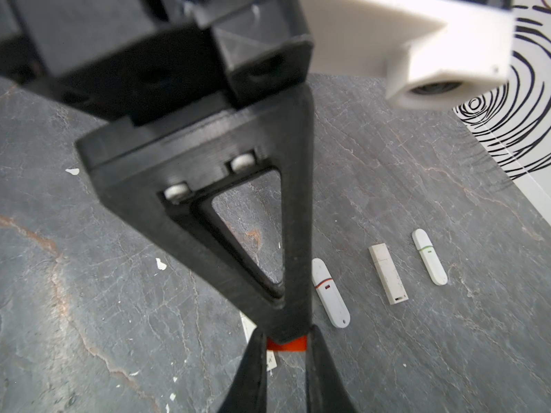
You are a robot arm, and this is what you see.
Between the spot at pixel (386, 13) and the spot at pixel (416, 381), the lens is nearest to the spot at pixel (386, 13).
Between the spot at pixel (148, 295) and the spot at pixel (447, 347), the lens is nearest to the spot at pixel (148, 295).
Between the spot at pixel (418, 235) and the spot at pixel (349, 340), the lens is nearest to the spot at pixel (349, 340).
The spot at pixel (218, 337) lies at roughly 7.3 inches from the camera.
